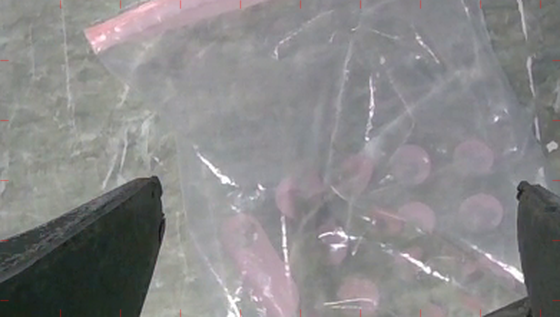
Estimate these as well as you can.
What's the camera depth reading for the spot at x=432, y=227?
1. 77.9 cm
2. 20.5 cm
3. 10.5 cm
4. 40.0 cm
4. 40.0 cm
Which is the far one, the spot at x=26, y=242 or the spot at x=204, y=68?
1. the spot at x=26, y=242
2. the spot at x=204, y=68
2. the spot at x=204, y=68
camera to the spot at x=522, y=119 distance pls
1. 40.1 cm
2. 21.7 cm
1. 40.1 cm
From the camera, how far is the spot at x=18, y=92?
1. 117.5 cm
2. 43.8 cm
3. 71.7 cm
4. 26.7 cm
2. 43.8 cm
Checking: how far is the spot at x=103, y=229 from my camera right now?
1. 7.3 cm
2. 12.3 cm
2. 12.3 cm
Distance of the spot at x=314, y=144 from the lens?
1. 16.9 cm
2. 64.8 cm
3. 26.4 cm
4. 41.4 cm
4. 41.4 cm
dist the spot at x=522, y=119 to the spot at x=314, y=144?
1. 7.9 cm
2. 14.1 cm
2. 14.1 cm
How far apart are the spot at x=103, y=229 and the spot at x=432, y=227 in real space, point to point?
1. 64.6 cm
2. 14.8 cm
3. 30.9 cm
3. 30.9 cm
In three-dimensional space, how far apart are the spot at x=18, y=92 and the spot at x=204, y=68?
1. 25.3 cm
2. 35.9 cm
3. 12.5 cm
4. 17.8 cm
3. 12.5 cm
